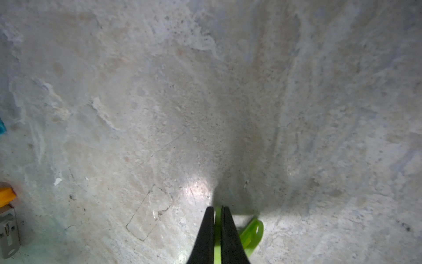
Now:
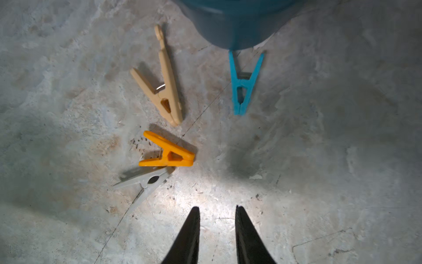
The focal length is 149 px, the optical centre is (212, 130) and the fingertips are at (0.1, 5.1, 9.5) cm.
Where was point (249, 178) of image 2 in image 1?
[54, 185]
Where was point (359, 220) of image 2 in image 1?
[156, 171]
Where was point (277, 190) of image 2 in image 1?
[78, 183]
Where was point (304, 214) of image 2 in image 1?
[112, 193]
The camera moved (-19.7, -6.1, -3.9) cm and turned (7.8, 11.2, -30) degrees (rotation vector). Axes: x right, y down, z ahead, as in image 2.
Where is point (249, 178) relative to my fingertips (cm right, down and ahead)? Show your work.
Match in image 1: (54, 185)
Lens distortion: small
Without the rotation = (54, 185) rotated by (-7.8, -11.2, 30) degrees = (-47, 101)
Shift in x = -47 - 249 = -296 px
Pixels from centre = -47 - 212 = -259 px
Depth = (focal length · move right - pixels from centre · move ahead) / shift = (149 · (-19.7) - (-259) · (-3.9)) / (-296) = (-2935.3 - 1010.1) / (-296) = -3945.4 / (-296) = 13.3 cm
Right of the camera ≈ 3.3 cm
Down from the camera ≈ 4.0 cm
From the fingertips = (right, down, depth) - fingertips = (3.3, 4.0, 13.3) - (0.1, 5.1, 9.5) = (3.2, -1.1, 3.8) cm
Between the fingers? no
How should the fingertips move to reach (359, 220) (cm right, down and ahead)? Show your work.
Match in image 1: (156, 171)
Lens distortion: small
Without the rotation = (156, 171) rotated by (-7.8, -11.2, 30) degrees = (97, 151)
Shift in x = 97 - 359 = -262 px
Pixels from centre = 97 - 212 = -115 px
Depth = (focal length · move right - pixels from centre · move ahead) / shift = (149 · (-19.7) - (-115) · (-3.9)) / (-262) = (-2935.3 - 448.5) / (-262) = -3383.8 / (-262) = 12.9 cm
Right of the camera ≈ 12.8 cm
Down from the camera ≈ 7.3 cm
From the fingertips = (right, down, depth) - fingertips = (12.8, 7.3, 12.9) - (0.1, 5.1, 9.5) = (12.7, 2.2, 3.4) cm
Between the fingers? no
